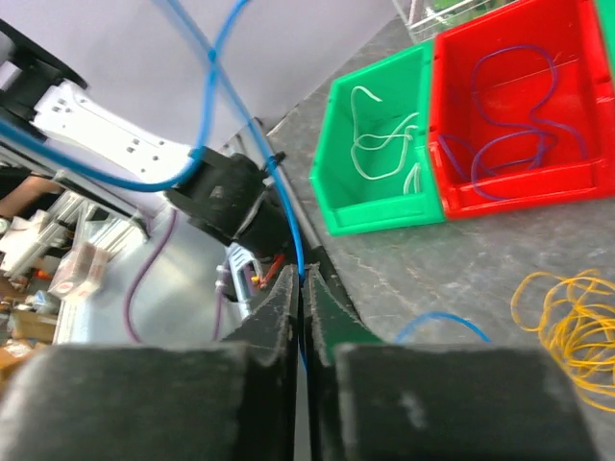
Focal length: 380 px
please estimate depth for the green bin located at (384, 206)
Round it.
Depth: 35 centimetres.
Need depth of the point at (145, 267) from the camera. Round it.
It's about 66 centimetres away.
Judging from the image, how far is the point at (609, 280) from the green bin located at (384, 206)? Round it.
Around 17 centimetres.
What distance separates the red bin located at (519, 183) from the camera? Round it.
28 centimetres, roughly.
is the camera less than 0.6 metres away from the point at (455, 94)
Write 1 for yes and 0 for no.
1
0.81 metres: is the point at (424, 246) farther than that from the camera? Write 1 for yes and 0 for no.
0
